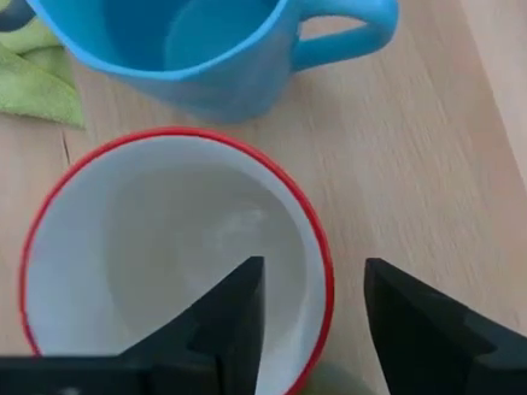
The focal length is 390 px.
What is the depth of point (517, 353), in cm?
6.1
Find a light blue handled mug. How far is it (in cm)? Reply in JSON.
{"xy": [198, 34], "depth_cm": 19.7}
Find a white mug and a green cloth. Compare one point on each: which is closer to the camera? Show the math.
White mug: pixel (112, 227), depth: about 12.1 cm
Green cloth: pixel (16, 65), depth: about 33.6 cm
Depths: 12.1 < 33.6
Closer: white mug
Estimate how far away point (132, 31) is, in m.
0.17
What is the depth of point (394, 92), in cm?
34.4
